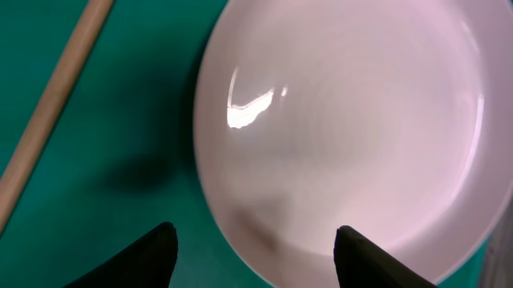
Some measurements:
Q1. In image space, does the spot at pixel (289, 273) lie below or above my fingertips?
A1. In the picture, the spot at pixel (289, 273) is below the fingertips.

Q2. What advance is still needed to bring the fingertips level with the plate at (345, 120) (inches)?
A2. Close to 2.7 inches.

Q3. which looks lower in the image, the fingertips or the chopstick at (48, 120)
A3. In the image, the fingertips appear lower than the chopstick at (48, 120).

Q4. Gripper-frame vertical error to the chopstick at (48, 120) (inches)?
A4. Move the gripper 1.3 inches up.

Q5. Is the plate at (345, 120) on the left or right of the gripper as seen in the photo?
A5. Right, that's it.

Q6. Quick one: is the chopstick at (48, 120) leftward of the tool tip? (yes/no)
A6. yes

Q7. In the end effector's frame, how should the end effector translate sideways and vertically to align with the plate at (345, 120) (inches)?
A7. Move 2.0 inches right and 0.8 inches up.

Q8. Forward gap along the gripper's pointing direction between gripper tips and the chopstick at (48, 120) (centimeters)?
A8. 3.3 centimeters from the fingertips.

